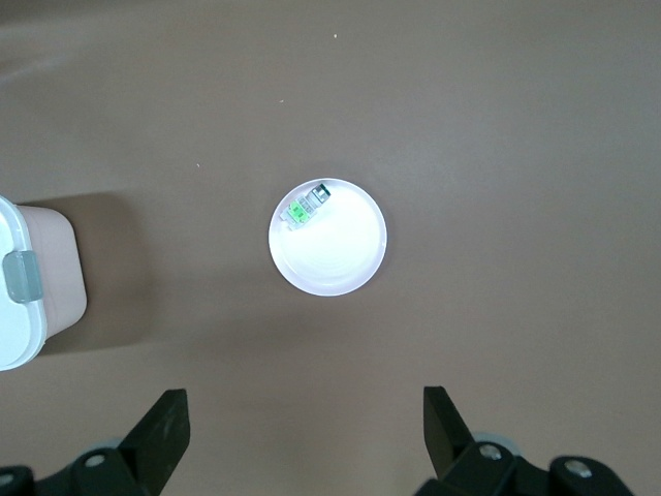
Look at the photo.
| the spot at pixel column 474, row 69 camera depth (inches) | 24.0 |
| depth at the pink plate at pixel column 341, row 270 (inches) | 25.4 |
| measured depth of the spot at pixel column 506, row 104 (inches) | 24.2 |
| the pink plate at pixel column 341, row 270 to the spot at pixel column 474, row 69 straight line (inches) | 14.7 |
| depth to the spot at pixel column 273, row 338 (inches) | 26.1 |
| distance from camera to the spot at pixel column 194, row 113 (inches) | 24.8 |
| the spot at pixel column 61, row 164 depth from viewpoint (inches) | 25.4 |
